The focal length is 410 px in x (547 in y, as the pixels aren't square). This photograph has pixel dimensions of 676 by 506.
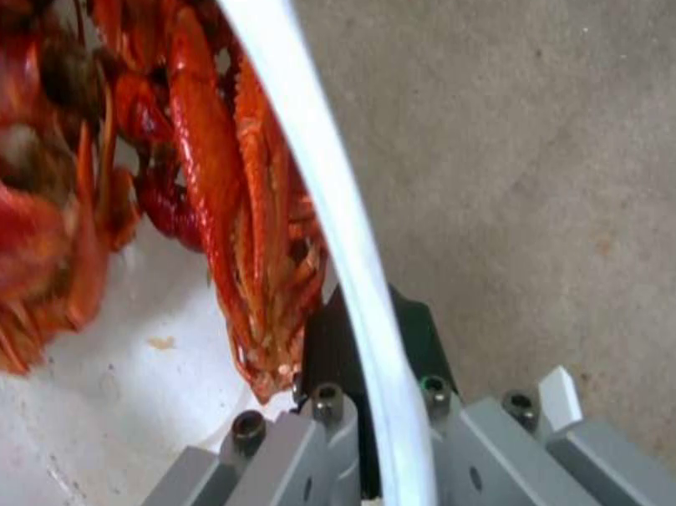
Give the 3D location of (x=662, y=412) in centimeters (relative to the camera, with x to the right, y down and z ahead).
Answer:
(54.0, 20.0, 68.3)

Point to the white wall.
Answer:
(327,211)

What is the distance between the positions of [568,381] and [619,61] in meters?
0.377

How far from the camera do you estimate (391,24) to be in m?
0.676

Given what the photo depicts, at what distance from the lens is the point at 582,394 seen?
694mm

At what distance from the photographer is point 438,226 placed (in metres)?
0.700

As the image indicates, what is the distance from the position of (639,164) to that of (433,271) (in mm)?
330

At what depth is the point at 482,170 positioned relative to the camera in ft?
2.213

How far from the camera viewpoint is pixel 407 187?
0.704 m

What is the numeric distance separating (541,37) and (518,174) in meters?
0.158

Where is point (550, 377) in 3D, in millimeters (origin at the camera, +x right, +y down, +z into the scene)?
(356, 158, 686)

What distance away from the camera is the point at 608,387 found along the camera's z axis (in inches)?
27.04

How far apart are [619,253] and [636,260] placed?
26 millimetres

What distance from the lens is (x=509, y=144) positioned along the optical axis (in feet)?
2.171

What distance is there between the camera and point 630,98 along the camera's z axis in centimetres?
61.8
